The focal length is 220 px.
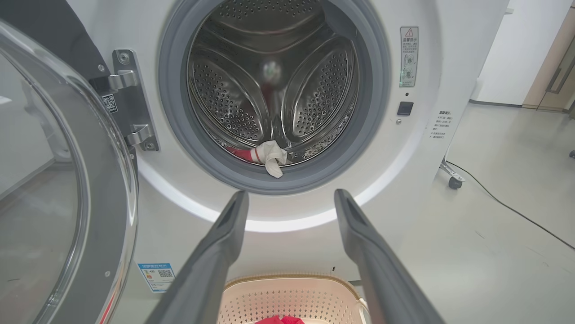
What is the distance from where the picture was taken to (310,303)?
1.231ft

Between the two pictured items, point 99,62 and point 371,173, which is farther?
point 371,173

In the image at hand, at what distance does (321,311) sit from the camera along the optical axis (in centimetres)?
37.2

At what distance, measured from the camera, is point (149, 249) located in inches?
15.21

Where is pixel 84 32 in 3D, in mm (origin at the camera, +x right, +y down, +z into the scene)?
(-189, -130, 192)

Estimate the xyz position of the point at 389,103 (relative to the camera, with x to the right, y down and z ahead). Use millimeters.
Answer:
(143, -97, 308)

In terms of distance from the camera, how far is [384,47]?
272 millimetres

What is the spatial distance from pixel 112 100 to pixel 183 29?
109mm

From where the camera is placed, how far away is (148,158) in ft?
1.025

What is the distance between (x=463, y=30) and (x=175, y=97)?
0.372 m

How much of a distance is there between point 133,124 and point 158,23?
0.127 meters

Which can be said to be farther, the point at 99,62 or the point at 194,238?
the point at 194,238

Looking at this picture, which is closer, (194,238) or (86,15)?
(86,15)

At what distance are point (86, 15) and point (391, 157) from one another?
0.428 metres

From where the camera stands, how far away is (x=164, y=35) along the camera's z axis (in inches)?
9.56

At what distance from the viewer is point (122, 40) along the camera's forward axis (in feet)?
0.786

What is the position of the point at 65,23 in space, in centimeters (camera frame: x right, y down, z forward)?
(-19.0, -12.7, 17.3)

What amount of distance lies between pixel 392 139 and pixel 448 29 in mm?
152

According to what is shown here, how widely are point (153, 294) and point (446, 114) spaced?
2.126ft

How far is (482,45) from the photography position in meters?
0.272

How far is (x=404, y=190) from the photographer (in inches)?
14.46
